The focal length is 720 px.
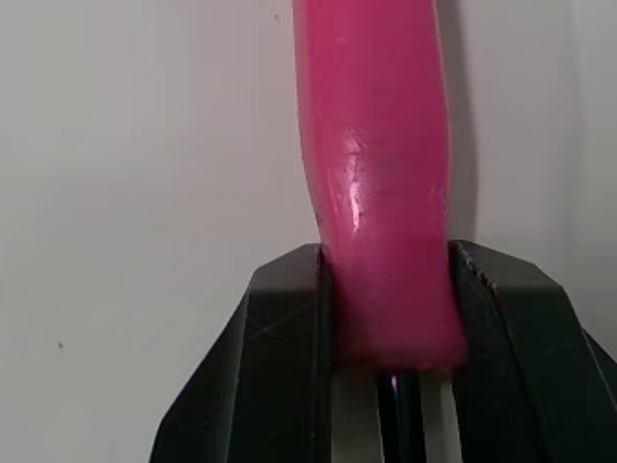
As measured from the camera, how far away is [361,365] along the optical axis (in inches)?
3.43

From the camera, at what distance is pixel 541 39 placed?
0.377ft

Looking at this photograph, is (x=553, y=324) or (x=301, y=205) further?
(x=301, y=205)

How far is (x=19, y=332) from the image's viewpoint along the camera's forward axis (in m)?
0.10

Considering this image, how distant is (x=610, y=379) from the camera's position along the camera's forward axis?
0.07m

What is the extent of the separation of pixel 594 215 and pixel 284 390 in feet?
0.20

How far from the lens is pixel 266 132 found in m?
0.11

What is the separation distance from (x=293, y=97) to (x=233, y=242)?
2.5 centimetres

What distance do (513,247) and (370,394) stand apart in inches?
1.19

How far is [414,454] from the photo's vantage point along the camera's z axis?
86mm

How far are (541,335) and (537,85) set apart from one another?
0.06m

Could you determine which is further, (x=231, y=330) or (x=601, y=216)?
(x=601, y=216)

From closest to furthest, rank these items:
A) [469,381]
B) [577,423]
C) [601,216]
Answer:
[577,423] < [469,381] < [601,216]

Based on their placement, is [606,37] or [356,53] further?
[606,37]

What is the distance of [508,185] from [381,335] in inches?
1.46

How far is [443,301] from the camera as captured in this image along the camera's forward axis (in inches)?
3.43

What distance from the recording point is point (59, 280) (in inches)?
4.08

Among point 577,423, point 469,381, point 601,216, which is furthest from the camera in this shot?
point 601,216

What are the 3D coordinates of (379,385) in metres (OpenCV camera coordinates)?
(0.009, 0.019, 0.090)

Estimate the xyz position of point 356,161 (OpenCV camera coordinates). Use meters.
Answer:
(0.006, -0.009, 0.089)

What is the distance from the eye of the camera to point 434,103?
93mm

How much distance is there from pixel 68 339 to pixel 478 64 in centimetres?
7.4

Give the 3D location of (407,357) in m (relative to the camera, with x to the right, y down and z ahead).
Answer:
(0.012, 0.015, 0.085)
